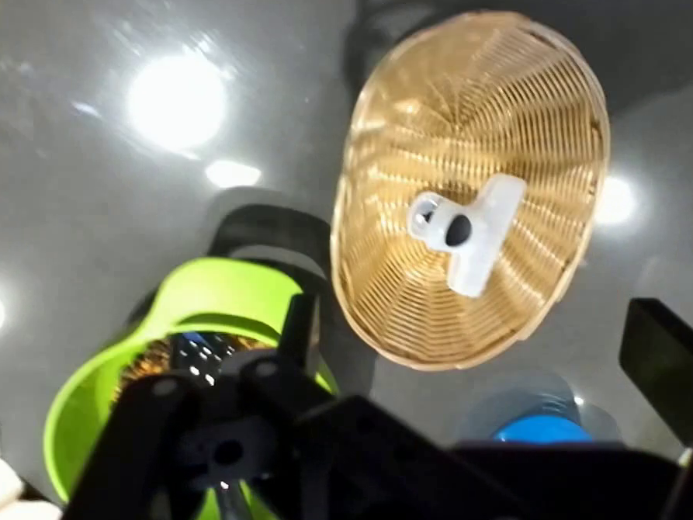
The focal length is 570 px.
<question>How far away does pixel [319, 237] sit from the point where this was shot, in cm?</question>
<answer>39.8</answer>
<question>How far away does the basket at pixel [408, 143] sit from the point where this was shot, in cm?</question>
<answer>36.8</answer>
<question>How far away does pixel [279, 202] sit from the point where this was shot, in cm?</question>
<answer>38.6</answer>
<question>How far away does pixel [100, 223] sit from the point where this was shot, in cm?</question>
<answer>38.5</answer>
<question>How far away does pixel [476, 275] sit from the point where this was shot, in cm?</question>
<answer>38.8</answer>
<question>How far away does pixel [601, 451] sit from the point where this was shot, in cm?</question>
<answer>9.4</answer>
